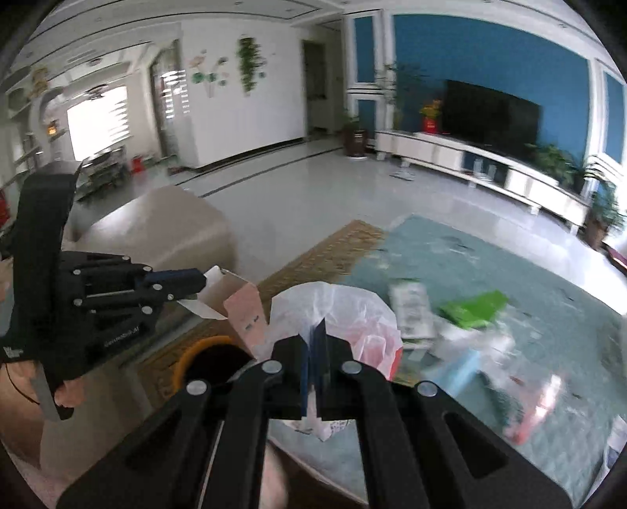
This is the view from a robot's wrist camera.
### Guess how far the spot at pixel x=113, y=206 is from the lens. (in cm) Round it.
About 247 cm.

### what is distance of the spot at pixel x=151, y=203 to the camera
(in cm) Round it.
Roughly 104 cm from the viewpoint.

### Which sits further from the lens, the spot at pixel x=260, y=128 or the spot at pixel x=323, y=122?
The farther one is the spot at pixel x=323, y=122.

### Could you estimate how far the spot at pixel x=131, y=397 is from the camera? (in cm) Round it.
Looks like 61 cm.

